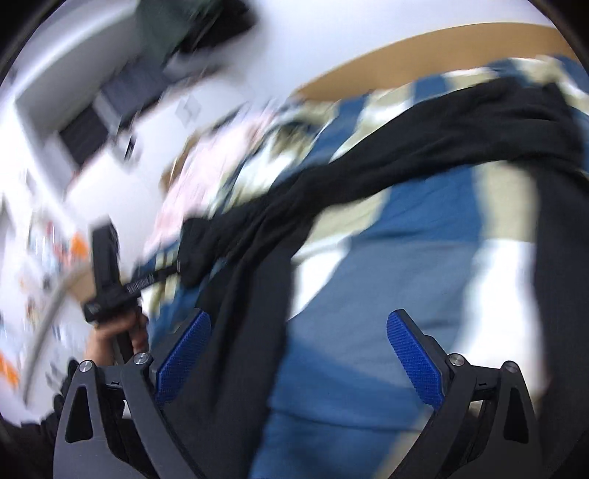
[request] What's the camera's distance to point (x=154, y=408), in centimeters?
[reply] 4.2 centimeters
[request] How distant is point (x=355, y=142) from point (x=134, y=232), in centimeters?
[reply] 118.1 centimeters
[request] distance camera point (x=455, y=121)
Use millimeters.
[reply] 268 millimeters
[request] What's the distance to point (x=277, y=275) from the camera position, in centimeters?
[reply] 28.7 centimeters
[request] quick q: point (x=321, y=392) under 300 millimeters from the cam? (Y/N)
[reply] Y
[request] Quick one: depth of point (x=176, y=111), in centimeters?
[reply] 104.7 centimeters
